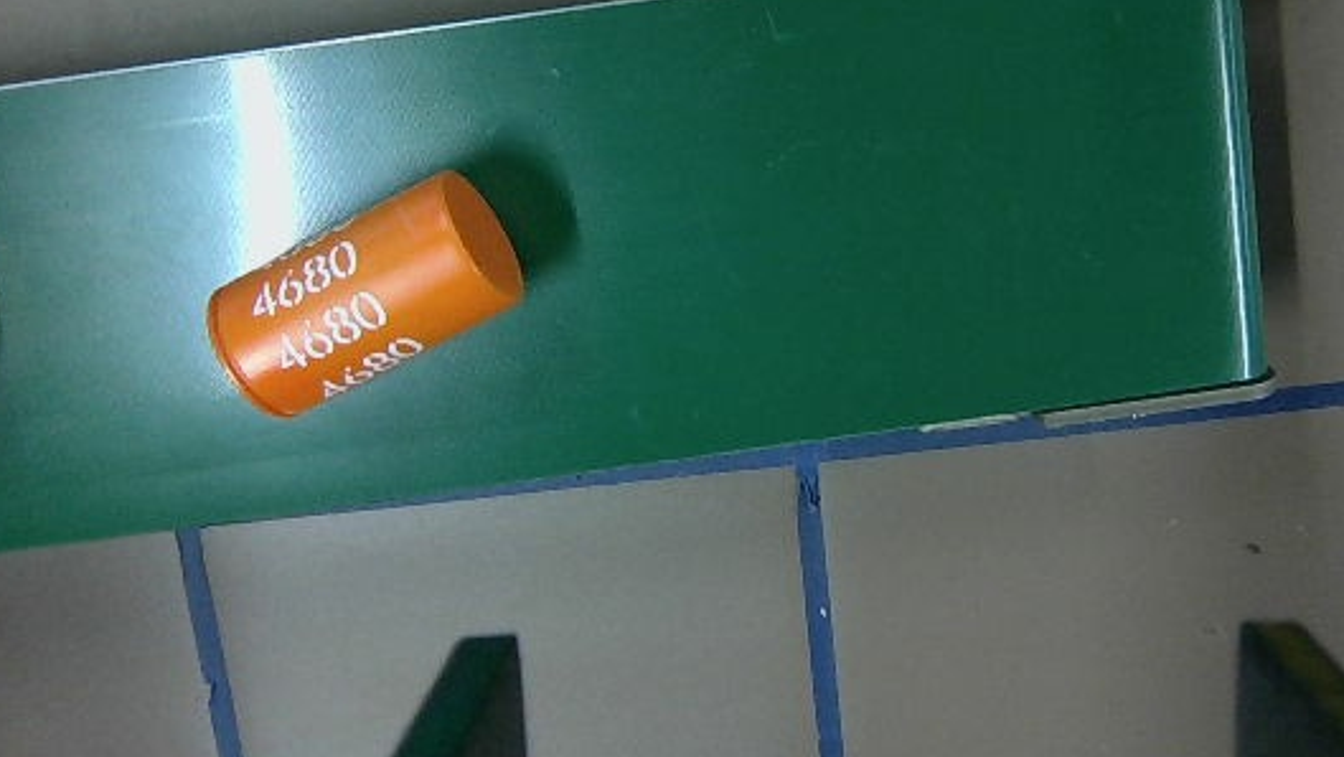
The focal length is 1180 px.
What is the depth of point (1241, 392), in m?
0.392
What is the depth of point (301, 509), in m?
0.395
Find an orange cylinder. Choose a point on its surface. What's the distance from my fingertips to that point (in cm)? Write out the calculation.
Where the fingertips would meet: at (871, 656), depth ≈ 16.0 cm
Orange cylinder: at (420, 267), depth ≈ 35.3 cm
Forward = object depth - fingertip depth = 35.3 - 16.0 = 19.3 cm
Right of the fingertips ≈ -12.1 cm
Down from the fingertips ≈ -4.7 cm
Total distance = √(forward² + right² + down²) = √(19.3² + (-12.1)² + (-4.7)²) = 23.3 cm
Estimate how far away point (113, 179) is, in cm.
37.6
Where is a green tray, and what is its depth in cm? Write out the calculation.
Position in the image: (918, 191)
Edge pixels: (569, 12), (631, 463)
Size in pixels = √((631 - 569)² + (463 - 12)²) = 455 px
True size ≈ 14.8 cm
Depth = focal length · true size / size in pixels = 1180 · 14.8 / 455 = 38.4 cm
